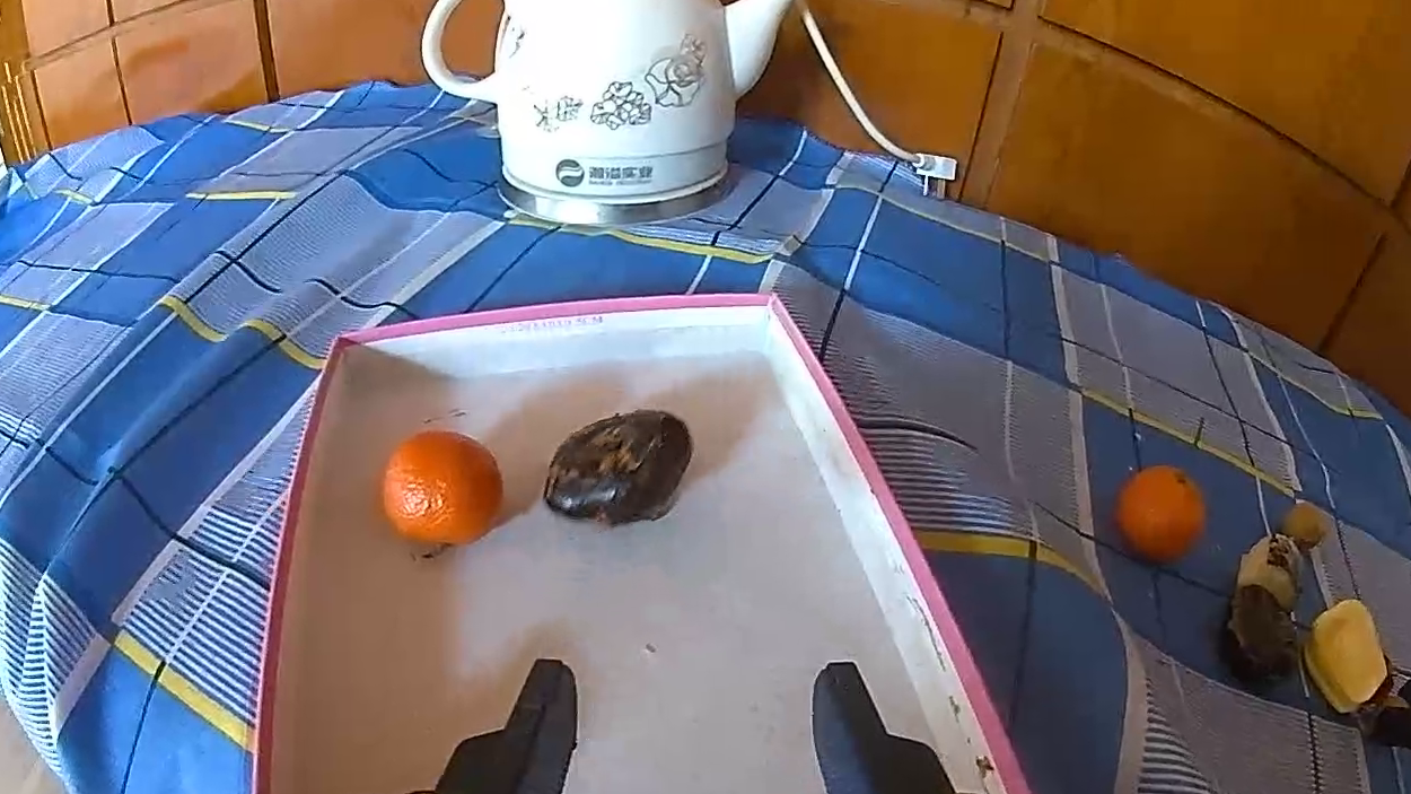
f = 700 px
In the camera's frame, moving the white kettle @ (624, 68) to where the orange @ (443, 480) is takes 0.04 m to the left, 0.23 m down and 0.12 m back.
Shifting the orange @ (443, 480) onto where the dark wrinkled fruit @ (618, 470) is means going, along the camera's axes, 0.05 m to the right, 0.00 m up and 0.01 m forward.
